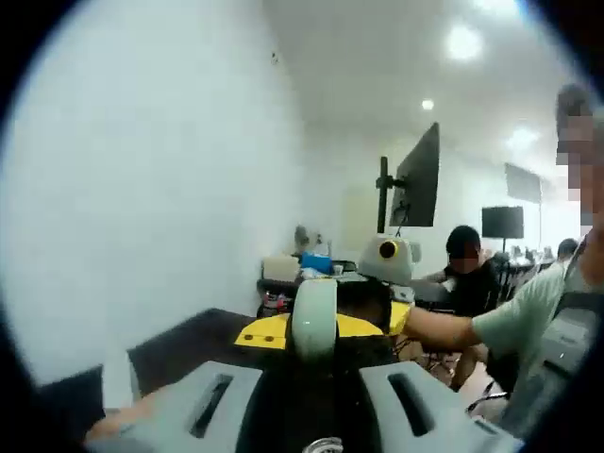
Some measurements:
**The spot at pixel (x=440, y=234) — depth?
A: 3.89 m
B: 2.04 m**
B: 2.04 m

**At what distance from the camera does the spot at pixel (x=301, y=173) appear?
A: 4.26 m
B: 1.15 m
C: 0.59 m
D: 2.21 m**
D: 2.21 m

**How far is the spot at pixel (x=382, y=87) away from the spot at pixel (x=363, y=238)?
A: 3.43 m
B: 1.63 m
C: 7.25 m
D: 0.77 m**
B: 1.63 m

